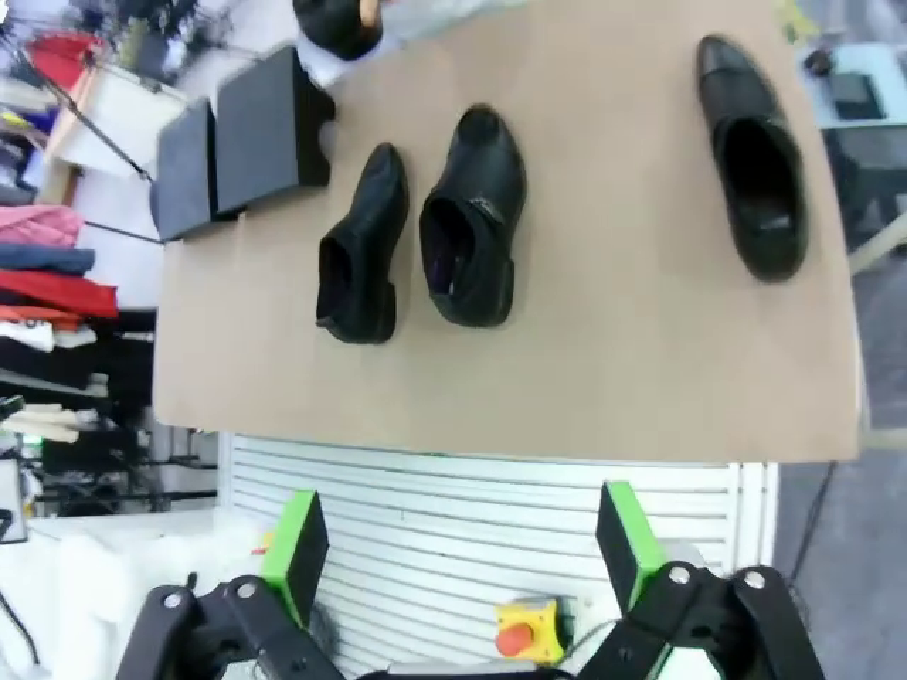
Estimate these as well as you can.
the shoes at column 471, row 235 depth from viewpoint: 51.4 centimeters
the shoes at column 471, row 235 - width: 10.5 centimeters
